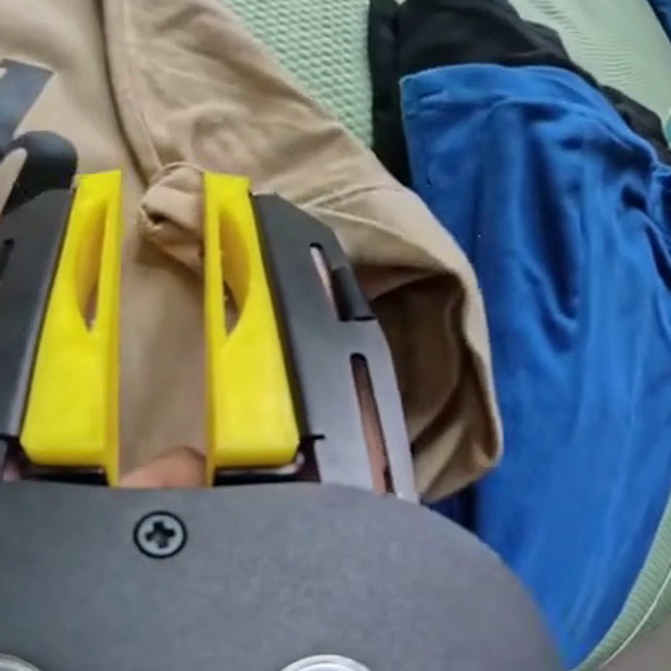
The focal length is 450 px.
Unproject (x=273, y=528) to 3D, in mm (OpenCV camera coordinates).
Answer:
(-6, 24, 56)

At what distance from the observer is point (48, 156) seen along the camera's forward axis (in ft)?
0.53

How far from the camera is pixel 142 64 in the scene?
0.18 meters

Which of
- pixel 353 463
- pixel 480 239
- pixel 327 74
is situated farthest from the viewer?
pixel 327 74

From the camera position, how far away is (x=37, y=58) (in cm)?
15.7

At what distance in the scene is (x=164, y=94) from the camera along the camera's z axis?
0.588 feet

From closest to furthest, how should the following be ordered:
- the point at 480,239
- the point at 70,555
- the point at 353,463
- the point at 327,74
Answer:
the point at 70,555 < the point at 353,463 < the point at 480,239 < the point at 327,74

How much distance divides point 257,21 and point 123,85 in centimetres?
10.4

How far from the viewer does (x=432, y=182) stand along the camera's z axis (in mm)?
176

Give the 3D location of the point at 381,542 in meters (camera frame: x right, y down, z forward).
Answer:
(0.007, 0.027, 0.059)

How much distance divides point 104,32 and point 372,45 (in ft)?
0.56

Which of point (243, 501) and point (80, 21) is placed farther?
point (80, 21)

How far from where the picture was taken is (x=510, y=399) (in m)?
0.16

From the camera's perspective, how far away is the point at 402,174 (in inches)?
7.75

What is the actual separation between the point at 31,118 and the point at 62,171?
0.113ft

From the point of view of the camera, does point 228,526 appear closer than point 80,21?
Yes

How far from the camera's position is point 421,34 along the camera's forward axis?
0.645 ft

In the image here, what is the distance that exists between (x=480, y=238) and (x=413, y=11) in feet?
0.44

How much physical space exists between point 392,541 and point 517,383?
4.66 inches

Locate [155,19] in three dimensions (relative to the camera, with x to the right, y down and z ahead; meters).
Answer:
(-0.085, -0.160, 0.176)

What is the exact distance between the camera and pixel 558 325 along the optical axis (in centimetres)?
16.9

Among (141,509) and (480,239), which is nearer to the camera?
(141,509)

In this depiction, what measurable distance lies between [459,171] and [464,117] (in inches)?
0.95
